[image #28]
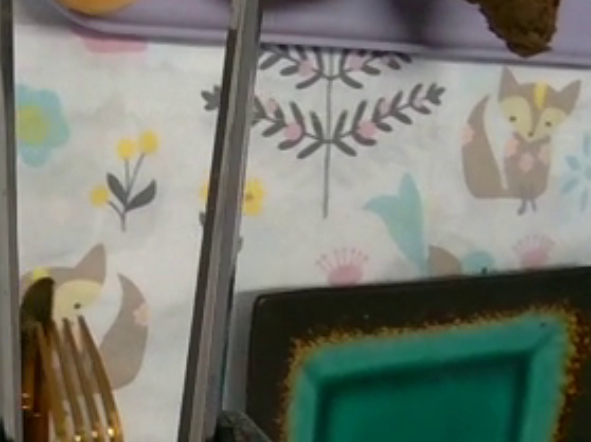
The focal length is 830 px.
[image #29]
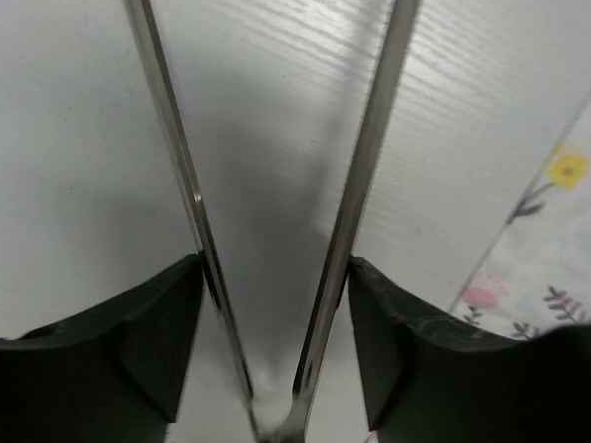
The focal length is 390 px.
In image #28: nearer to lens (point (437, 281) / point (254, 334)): point (254, 334)
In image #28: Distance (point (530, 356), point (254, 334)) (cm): 16.4
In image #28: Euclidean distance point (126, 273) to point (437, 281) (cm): 13.5
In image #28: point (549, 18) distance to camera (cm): 31.1
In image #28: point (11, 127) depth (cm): 26.8
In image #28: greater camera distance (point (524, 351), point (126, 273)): point (524, 351)
